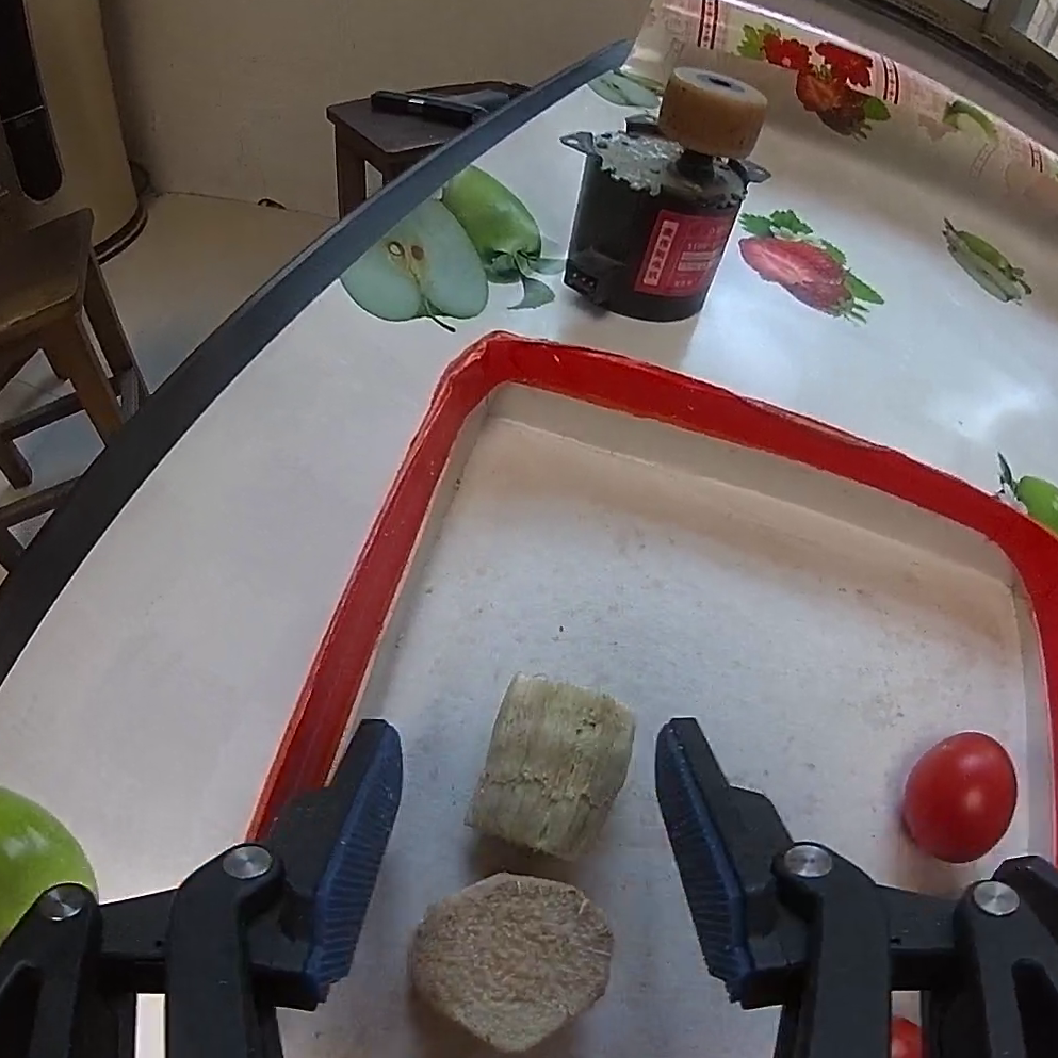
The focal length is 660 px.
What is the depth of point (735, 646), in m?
0.163
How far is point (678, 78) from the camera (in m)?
0.160
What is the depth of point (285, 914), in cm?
7.2
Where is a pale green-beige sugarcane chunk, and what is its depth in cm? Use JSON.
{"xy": [556, 763], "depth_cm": 11.9}
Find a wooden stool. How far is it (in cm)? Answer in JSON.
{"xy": [23, 296], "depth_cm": 61.1}
